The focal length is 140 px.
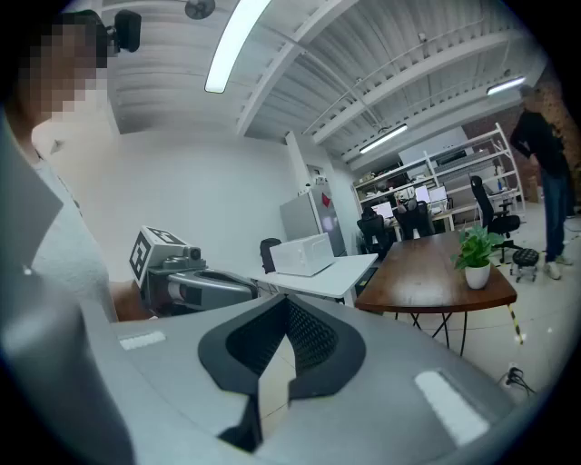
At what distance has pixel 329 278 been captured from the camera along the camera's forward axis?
2.601 ft

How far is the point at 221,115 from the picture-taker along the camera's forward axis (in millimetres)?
1511

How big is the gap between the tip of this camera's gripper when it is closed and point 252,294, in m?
0.047

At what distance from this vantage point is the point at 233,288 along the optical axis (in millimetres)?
136

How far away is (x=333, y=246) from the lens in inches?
61.51

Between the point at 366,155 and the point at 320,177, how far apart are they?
2.328 metres

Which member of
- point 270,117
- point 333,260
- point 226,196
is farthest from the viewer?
point 270,117

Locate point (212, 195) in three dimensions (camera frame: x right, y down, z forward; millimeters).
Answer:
(-854, -404, 1437)

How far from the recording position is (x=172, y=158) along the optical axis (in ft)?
3.993

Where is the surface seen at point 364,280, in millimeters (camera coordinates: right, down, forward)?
(722, 463, 1171)

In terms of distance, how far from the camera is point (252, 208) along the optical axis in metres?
1.694

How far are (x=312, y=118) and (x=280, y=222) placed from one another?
197.0 cm

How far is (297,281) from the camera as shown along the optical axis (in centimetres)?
90.0

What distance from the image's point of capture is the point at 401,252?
845 millimetres

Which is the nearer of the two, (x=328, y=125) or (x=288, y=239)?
(x=288, y=239)

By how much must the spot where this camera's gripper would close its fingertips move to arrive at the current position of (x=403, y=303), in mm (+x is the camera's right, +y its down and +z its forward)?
(421, 208, 271)

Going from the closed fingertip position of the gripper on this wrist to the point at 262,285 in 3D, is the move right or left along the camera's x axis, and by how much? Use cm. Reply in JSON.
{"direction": "left", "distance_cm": 28.2}

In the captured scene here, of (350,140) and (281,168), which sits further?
(350,140)

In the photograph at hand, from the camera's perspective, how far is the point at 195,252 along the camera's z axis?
20.2 cm

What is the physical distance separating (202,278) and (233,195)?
63.33 inches

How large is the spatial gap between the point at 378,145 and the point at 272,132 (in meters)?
2.966

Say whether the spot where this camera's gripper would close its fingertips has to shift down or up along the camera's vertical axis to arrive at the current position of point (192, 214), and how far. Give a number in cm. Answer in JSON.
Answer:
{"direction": "up", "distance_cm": 22.5}

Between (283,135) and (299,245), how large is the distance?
2409 mm

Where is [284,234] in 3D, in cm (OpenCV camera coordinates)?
(-4.7, 4.9, 188.1)

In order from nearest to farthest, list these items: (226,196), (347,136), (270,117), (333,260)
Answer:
(333,260)
(226,196)
(270,117)
(347,136)

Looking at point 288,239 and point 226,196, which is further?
point 288,239

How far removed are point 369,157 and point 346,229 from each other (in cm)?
257.4
